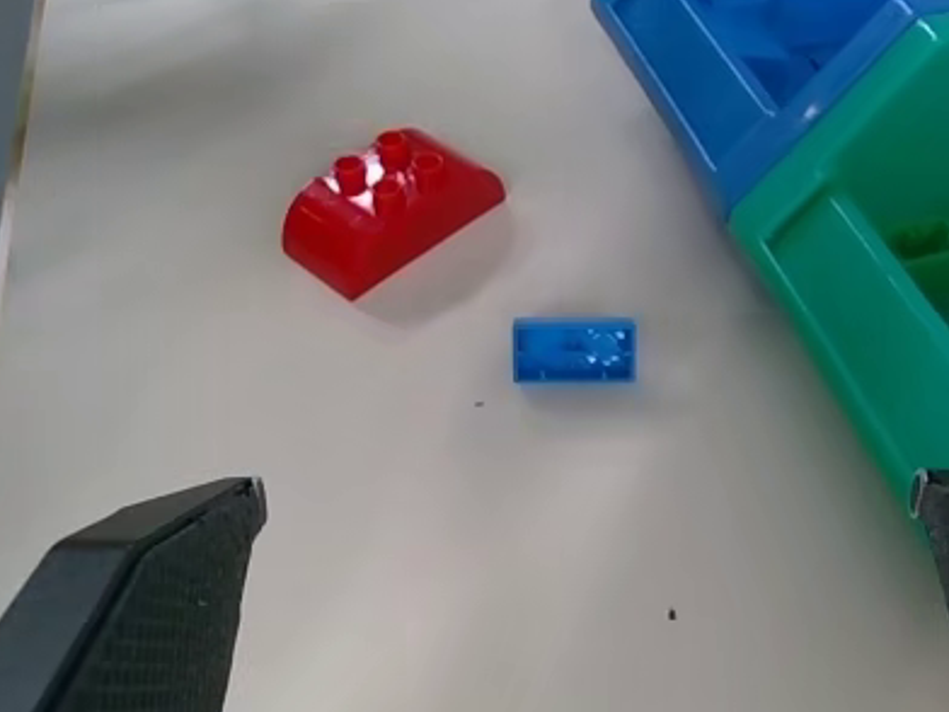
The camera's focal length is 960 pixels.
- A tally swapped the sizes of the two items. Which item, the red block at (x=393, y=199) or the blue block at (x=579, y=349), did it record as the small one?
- the red block
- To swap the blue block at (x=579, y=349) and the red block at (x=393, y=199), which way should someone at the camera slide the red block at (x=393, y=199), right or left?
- right
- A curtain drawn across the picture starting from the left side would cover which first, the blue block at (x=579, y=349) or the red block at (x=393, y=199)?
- the red block
